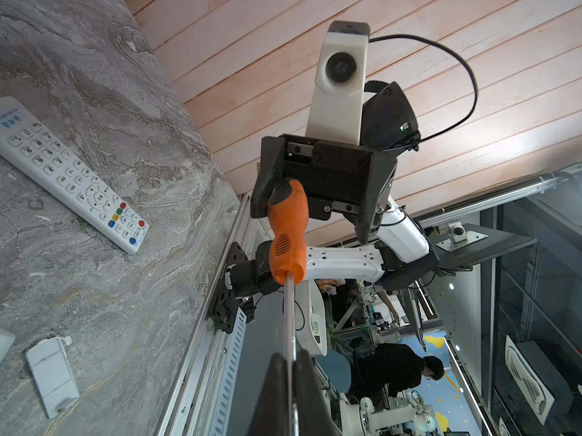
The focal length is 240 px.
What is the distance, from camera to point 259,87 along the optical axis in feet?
2.086

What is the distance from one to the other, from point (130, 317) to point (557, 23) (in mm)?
985

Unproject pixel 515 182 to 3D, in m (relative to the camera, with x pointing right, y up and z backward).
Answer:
(0.662, 0.096, -0.729)

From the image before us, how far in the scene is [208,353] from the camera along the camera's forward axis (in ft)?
1.321

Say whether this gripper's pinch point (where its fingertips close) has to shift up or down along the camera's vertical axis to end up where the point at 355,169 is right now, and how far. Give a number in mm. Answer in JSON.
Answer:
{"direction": "up", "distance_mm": 93}

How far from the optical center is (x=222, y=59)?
0.607m

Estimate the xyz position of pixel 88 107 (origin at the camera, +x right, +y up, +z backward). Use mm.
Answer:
(-279, 143, -339)

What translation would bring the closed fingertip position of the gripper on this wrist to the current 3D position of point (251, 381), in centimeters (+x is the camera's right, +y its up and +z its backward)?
(-7.8, -25.7, -39.6)

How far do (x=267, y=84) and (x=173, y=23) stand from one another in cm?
23.9

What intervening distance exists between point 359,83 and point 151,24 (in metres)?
0.626

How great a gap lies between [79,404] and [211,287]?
25.3 centimetres

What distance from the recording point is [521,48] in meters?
0.588

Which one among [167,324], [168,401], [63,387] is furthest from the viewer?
[167,324]

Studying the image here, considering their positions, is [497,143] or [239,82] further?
[497,143]

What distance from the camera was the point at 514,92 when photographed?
630 mm

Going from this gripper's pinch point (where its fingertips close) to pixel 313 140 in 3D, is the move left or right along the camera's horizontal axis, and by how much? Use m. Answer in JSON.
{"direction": "right", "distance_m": 0.021}

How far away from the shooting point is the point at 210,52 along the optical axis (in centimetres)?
59.9

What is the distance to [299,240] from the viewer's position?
0.142 metres

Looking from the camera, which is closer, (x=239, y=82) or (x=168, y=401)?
(x=168, y=401)

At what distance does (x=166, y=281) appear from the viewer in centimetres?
36.9

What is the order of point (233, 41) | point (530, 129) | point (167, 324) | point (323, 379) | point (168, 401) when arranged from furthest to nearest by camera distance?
1. point (323, 379)
2. point (530, 129)
3. point (233, 41)
4. point (167, 324)
5. point (168, 401)

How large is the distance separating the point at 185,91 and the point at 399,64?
542mm

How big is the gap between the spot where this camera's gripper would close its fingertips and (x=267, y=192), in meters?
0.117

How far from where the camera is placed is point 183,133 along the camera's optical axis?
1.779 ft

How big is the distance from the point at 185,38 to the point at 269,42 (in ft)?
0.648

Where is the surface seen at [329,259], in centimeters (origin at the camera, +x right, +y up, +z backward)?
(7.6, -8.0, -49.0)
